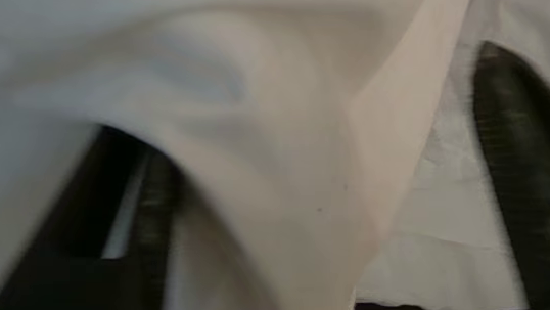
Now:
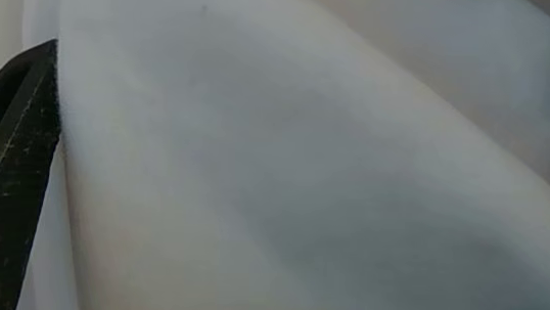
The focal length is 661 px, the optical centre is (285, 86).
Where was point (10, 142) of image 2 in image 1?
on the gripper
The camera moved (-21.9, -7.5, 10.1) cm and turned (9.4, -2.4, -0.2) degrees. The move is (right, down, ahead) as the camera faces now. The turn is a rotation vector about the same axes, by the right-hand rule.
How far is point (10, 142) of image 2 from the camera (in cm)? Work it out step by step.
In image 1: it moves with the camera, so can't triangulate
Estimated depth ≈ 9.4 cm
